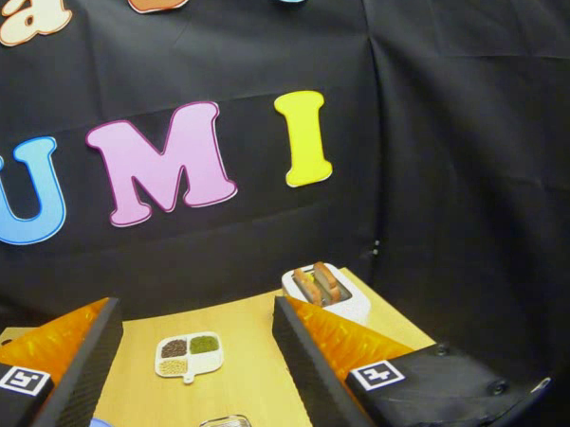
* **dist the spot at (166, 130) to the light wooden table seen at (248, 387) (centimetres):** 72
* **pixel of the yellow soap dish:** no yellow soap dish visible
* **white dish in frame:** 1
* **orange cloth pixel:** not found
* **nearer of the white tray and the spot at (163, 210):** white tray
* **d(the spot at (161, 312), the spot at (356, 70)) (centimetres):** 108
